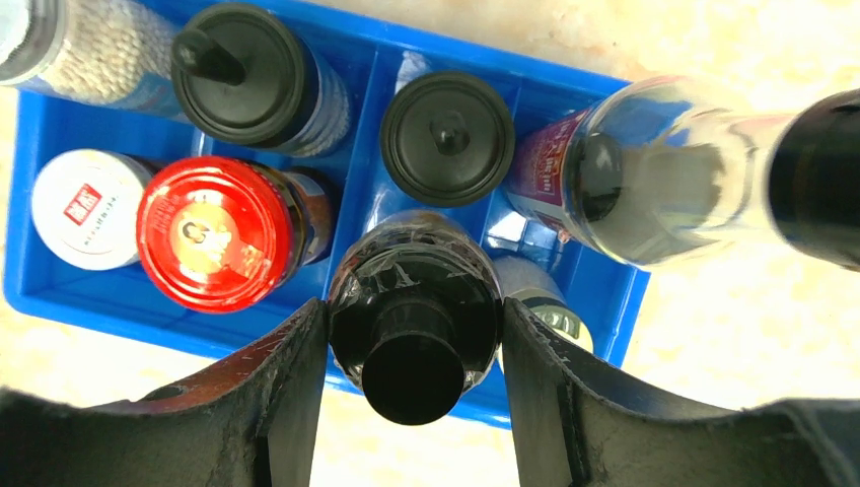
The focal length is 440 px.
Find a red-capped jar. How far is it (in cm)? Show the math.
Pixel: (234, 215)
Edge pixels: (220, 311), (245, 161)
Apparent size = √((245 - 220)² + (311 - 161)²) = 152 px
Actual size ≈ 6.4 cm
Distance = focal length · actual size / apparent size = 440 · 6.4 / 152 = 18.5 cm
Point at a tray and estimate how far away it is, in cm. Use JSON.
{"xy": [109, 301], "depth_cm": 26.0}
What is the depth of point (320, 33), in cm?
22.9
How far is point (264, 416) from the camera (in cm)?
8.0
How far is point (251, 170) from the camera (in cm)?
17.8
